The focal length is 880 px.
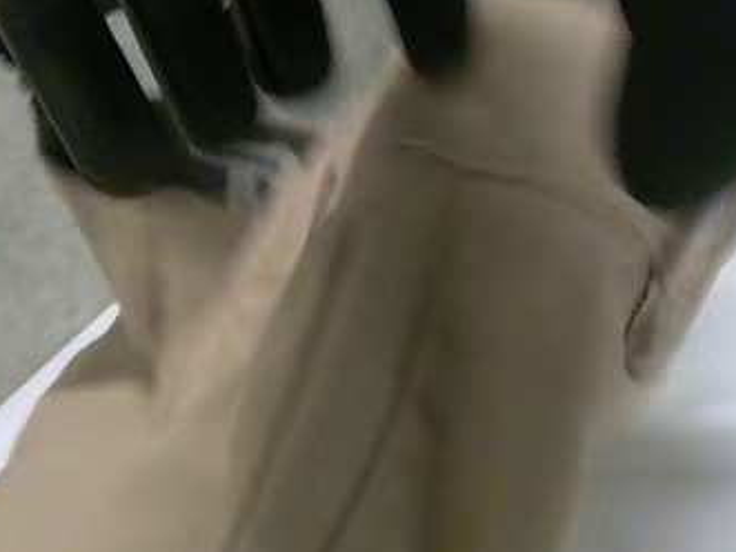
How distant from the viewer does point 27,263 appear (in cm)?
78.4

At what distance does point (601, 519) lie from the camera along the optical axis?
9.77 inches

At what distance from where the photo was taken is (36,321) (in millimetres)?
782

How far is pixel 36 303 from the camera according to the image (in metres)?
0.785

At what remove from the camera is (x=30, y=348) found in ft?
2.529

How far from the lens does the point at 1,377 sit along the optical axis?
0.747 meters

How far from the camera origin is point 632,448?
26.5 cm

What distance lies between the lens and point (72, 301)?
2.665 feet
